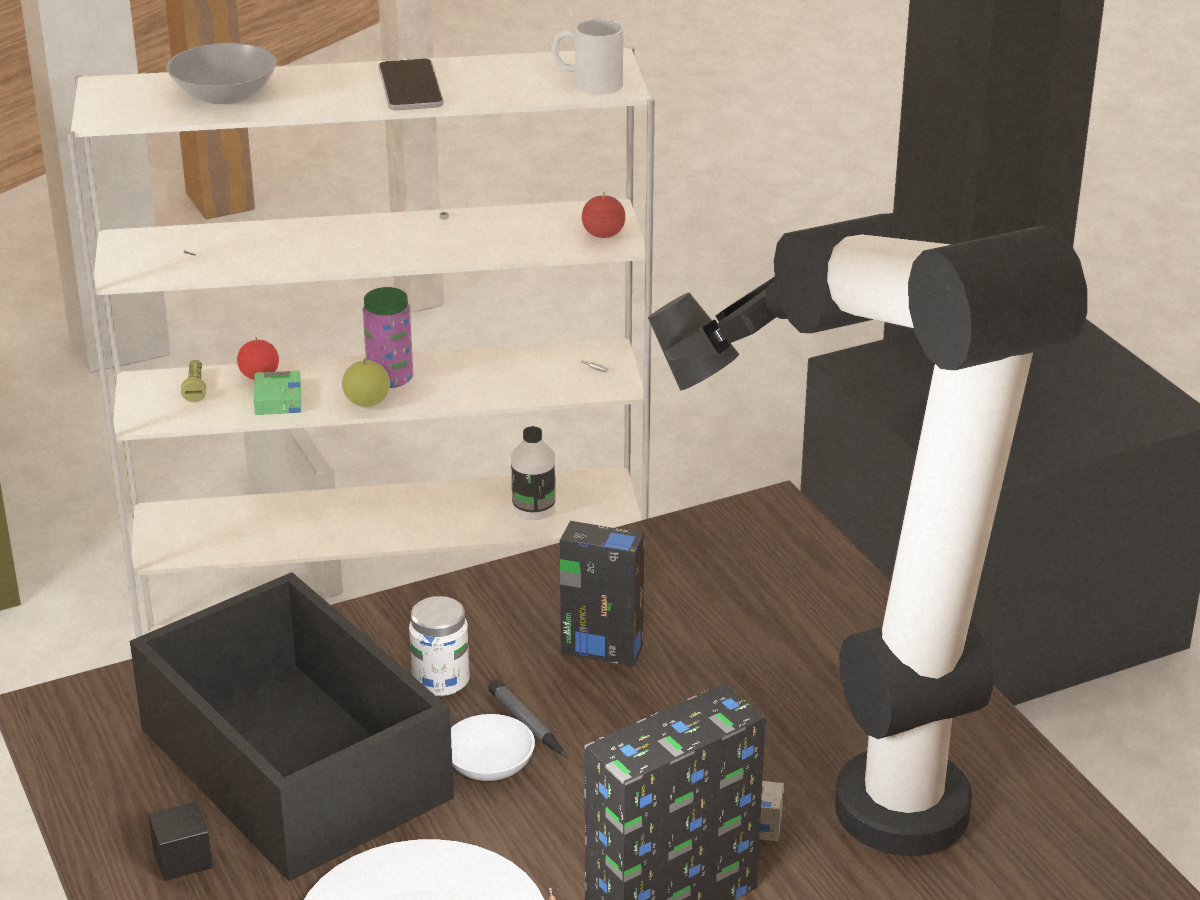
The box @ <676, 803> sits 211 centimetres from the camera.
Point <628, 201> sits 350 centimetres from the camera.
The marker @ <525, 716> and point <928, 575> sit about 54 centimetres from each other.
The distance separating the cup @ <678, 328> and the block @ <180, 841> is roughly 79 centimetres.
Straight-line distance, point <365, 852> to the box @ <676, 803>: 35 centimetres.
